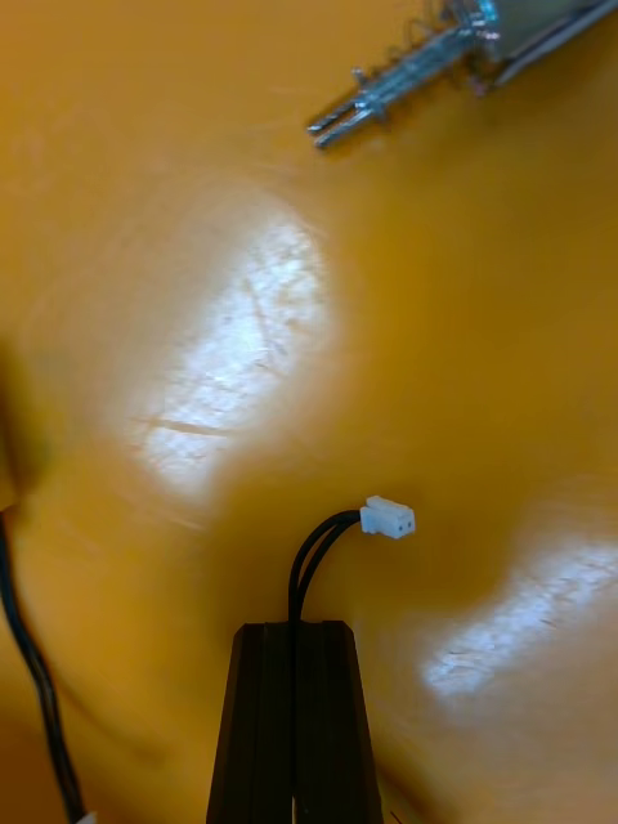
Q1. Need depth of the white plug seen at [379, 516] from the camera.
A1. Close to 92mm.

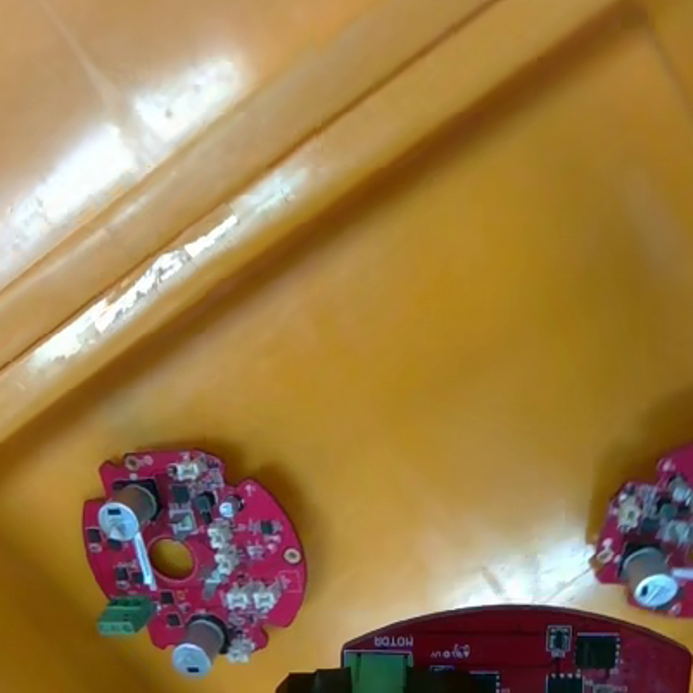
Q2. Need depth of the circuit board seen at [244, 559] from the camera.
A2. Close to 257mm.

